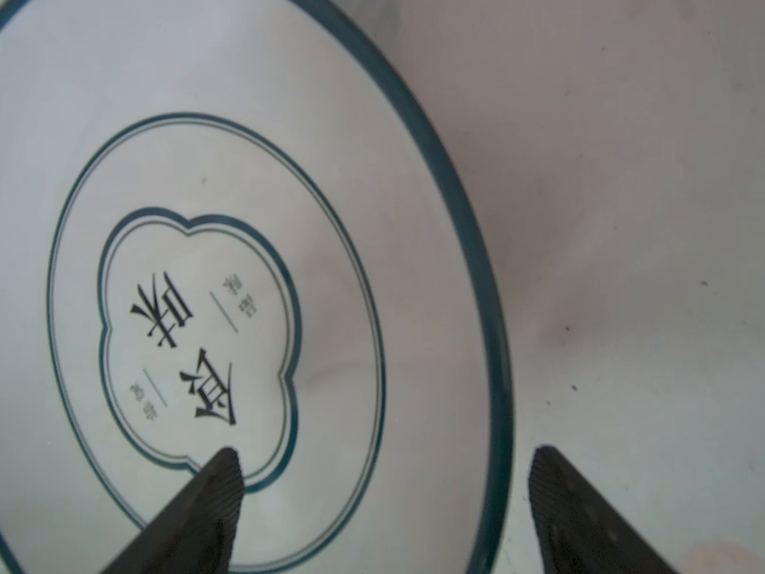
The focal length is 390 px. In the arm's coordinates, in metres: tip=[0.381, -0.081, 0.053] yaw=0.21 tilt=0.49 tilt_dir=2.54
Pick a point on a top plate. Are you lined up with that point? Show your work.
Top plate: pixel (206, 264)
Where the gripper would land: (389, 454)
Offset right in the picture ≈ -0.061 m
Offset up in the picture ≈ 0.043 m
Picture right, in the arm's axes = (cos(yaw), sin(yaw)) = (cos(0.21), sin(0.21)) = (0.978, 0.208)
Picture up, in the arm's axes = (-sin(yaw), cos(yaw)) = (-0.208, 0.978)
Move = offset right · picture right + offset up · picture up = -0.061 · (0.978, 0.208) + 0.043 · (-0.208, 0.978) = (-0.069, 0.029) m
Goal = tip + move = (0.381, -0.081) + (-0.069, 0.029) = (0.312, -0.052) m
Distance to move = √((-0.069)² + 0.029²) = 0.075 m
Lined up (within 0.02 m)? 0.075 ≥ 0.02, so no
